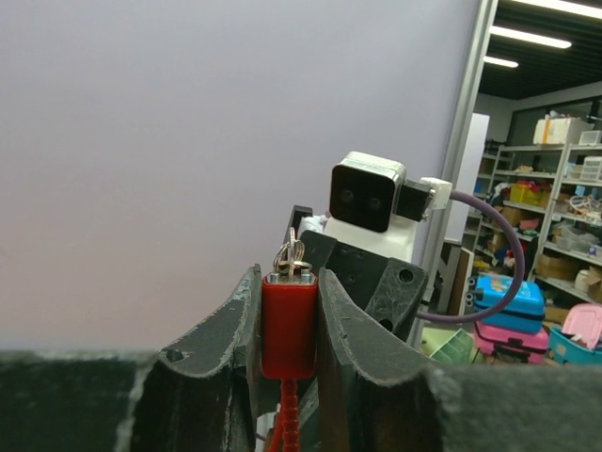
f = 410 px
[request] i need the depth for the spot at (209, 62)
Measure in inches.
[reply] 28.7
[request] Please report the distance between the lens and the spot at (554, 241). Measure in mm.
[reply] 4524
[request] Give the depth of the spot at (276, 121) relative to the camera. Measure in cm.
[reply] 75.3
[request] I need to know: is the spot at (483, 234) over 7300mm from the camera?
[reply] No
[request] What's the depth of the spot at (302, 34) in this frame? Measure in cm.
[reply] 72.9
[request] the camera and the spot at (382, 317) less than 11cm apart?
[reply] No
